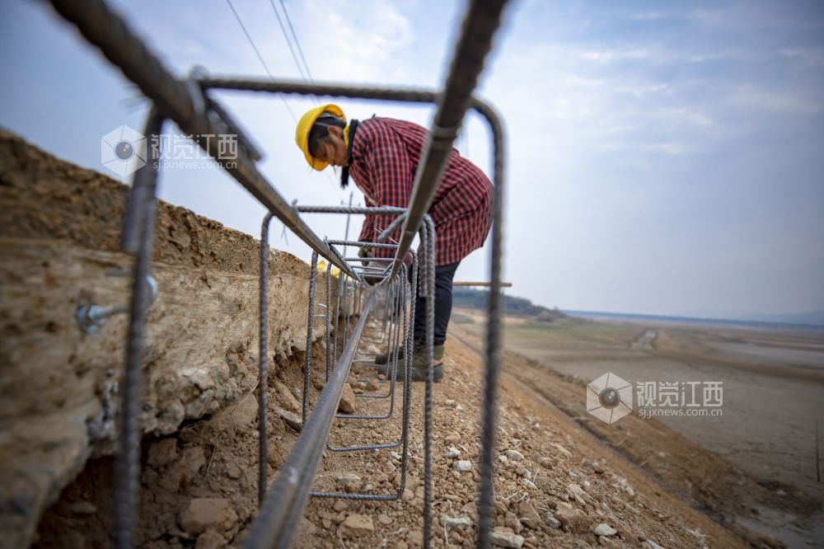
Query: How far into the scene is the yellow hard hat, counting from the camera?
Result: 1.90 m.
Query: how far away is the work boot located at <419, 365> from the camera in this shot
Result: 2.28 m.
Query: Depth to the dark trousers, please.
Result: 2.13 m.
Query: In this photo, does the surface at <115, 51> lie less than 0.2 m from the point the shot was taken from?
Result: No.
